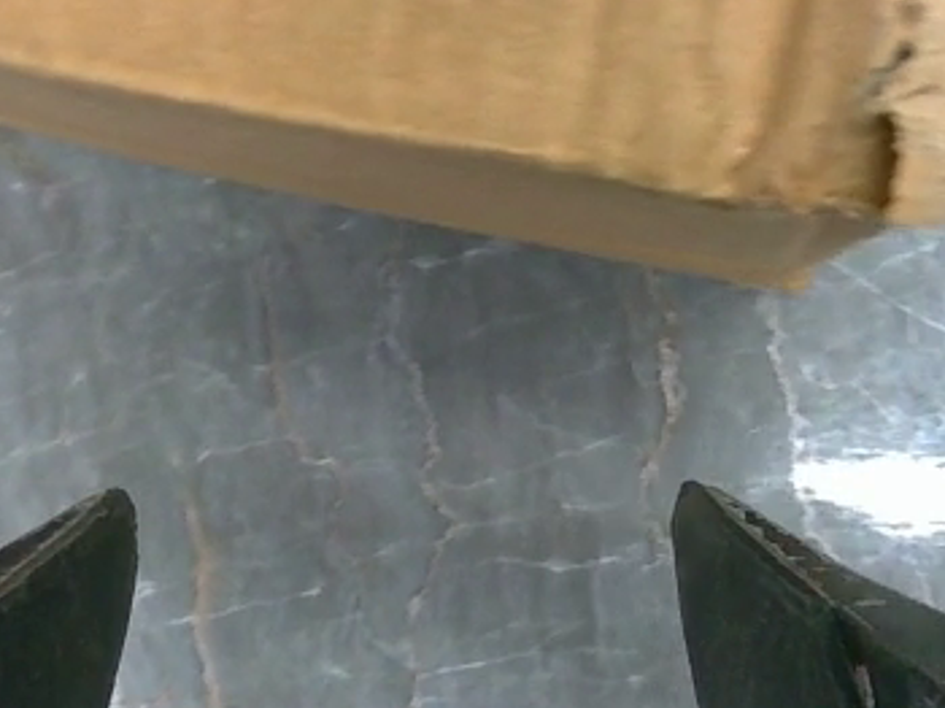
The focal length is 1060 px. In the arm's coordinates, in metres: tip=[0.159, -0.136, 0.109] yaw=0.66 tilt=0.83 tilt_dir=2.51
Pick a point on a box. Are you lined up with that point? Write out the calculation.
Box: at (635, 1)
Going straight down, the gripper lands at: (536, 425)
Offset right in the image: about 0.035 m
Offset up in the image: about 0.059 m
Image right, in the arm's axes = (cos(yaw), sin(yaw)) = (cos(0.66), sin(0.66)) = (0.790, 0.613)
Image up, in the arm's axes = (-sin(yaw), cos(yaw)) = (-0.613, 0.790)
Move = offset right * image right + offset up * image up = 0.035 * (0.790, 0.613) + 0.059 * (-0.613, 0.790) = (-0.009, 0.068) m
New position = tip + move = (0.159, -0.136) + (-0.009, 0.068) = (0.150, -0.068) m
Distance to move = sqrt((-0.009)^2 + 0.068^2) = 0.069 m
Lined up (within 0.02 m)? 0.069 >= 0.02, so no
